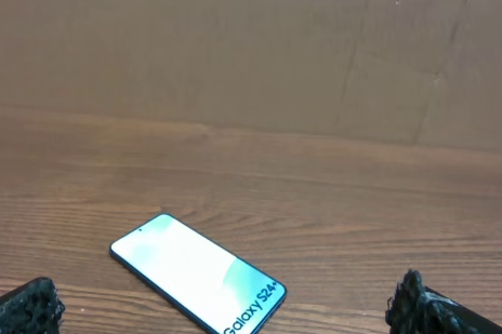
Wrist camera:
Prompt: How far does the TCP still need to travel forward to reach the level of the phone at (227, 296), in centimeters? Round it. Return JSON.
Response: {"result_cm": 14}

